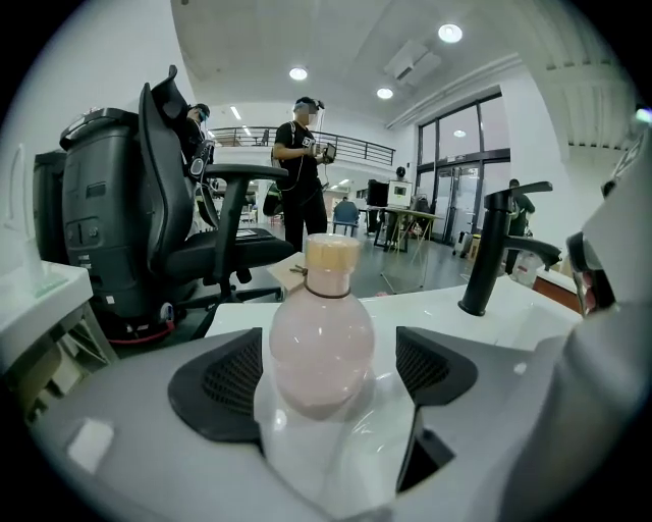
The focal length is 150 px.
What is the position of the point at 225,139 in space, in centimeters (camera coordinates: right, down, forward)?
(-366.3, -418.9, 405.6)

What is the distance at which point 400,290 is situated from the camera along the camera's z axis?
4.256ft

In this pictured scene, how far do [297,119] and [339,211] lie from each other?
64.95 inches

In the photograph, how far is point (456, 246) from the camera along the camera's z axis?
2.873 m

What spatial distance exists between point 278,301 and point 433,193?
18.352 feet

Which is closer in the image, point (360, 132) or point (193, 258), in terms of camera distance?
point (193, 258)

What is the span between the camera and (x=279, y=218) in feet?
15.812

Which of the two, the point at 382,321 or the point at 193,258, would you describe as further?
the point at 193,258

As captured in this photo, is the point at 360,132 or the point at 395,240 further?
the point at 360,132

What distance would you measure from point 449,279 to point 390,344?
80.44 inches

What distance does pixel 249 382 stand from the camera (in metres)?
0.060

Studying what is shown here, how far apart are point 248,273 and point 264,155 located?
5.285 m

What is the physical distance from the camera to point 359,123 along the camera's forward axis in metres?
4.612

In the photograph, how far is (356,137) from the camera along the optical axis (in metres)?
4.785

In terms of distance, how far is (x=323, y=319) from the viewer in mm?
82

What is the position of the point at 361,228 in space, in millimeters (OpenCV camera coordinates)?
(970, -834, 4491)

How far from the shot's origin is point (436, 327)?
0.156m

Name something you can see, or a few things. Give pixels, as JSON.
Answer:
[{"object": "bottle", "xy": [321, 343]}]
